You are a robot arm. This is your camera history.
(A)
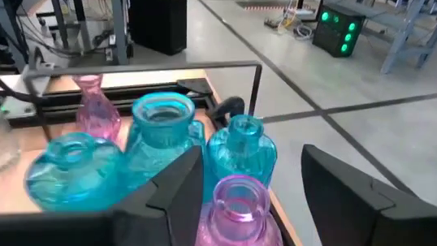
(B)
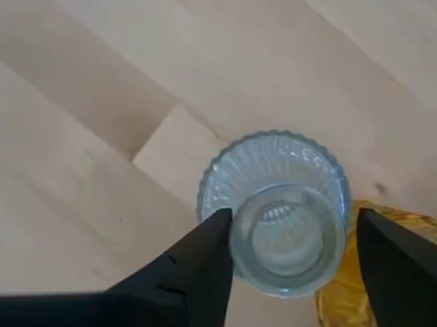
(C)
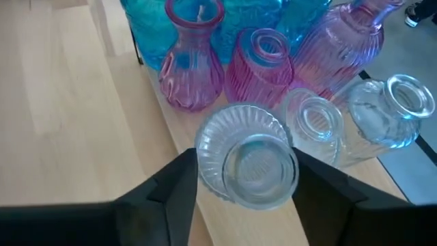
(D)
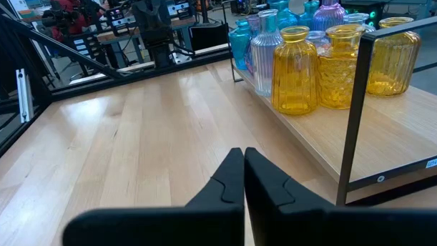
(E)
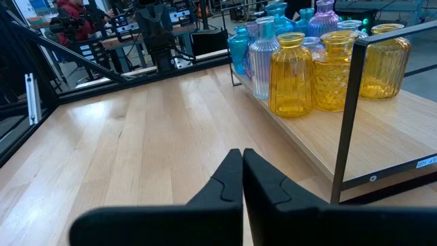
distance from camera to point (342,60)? 0.9 ft
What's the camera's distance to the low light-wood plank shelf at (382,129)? 0.9 ft
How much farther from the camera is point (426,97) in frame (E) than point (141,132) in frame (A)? 0.4 ft
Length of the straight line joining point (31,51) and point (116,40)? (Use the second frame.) 0.2 ft
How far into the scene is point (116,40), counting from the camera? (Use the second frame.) 0.7 ft
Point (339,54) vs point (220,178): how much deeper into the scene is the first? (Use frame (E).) 0.7 ft
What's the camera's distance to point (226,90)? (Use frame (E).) 1.8 ft
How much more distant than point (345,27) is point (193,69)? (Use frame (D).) 1.4 ft
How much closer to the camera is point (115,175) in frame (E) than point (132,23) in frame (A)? 7.8 ft
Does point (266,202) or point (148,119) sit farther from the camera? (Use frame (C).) point (148,119)
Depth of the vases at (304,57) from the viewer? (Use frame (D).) 0.9 ft
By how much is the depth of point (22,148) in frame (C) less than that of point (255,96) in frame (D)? 0.8 ft
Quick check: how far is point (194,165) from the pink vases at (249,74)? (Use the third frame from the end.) 0.4 ft
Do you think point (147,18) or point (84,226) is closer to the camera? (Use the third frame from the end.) point (84,226)
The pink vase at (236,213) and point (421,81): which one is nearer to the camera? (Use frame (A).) the pink vase at (236,213)
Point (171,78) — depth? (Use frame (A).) 1.9 ft
